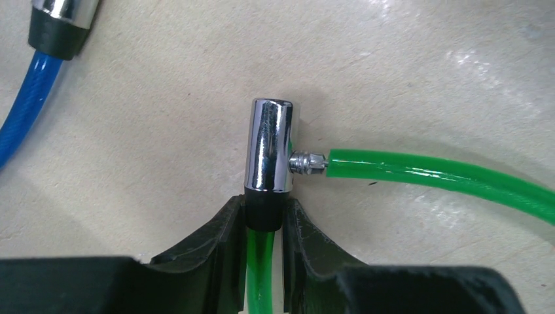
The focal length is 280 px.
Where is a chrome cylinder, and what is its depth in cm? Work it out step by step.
Position in the image: (274, 114)
Opposite edges: (267, 190), (275, 99)
Size in pixels = sqrt((275 - 267)^2 + (190 - 99)^2) = 91 px
True size ≈ 3.8 cm
Depth = focal length * true size / size in pixels = 280 * 3.8 / 91 = 11.7 cm
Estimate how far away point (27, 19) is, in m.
0.168
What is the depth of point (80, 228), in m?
0.182
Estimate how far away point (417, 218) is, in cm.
14.2
